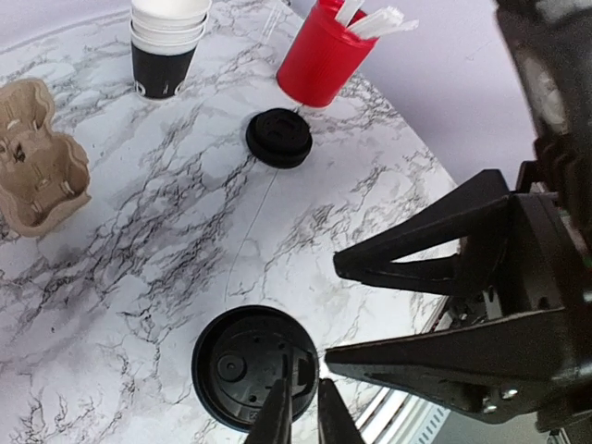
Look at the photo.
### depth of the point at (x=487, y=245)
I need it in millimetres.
113 mm

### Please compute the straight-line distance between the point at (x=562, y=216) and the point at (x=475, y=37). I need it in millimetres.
561 mm

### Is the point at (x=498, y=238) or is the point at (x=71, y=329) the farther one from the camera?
The point at (x=71, y=329)

